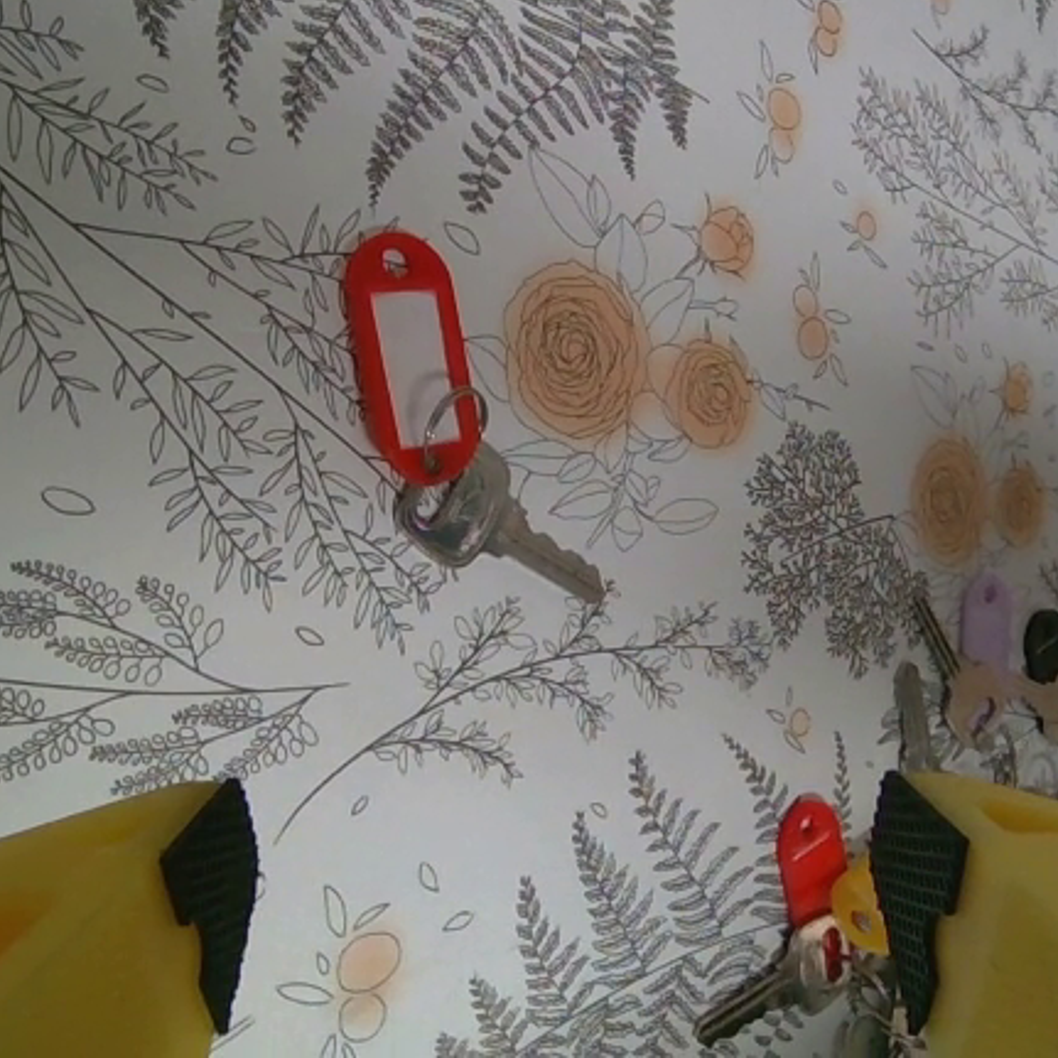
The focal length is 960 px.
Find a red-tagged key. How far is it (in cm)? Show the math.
Pixel: (416, 376)
Edges: (382, 233), (437, 483)
Size in pixels = √((437 - 382)² + (483 - 233)²) = 256 px
Actual size ≈ 4.9 cm
Depth = focal length × actual size / size in pixels = 960 × 4.9 / 256 = 18.4 cm
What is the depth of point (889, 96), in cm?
28.1
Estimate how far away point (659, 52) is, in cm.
22.8
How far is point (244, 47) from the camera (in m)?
0.17
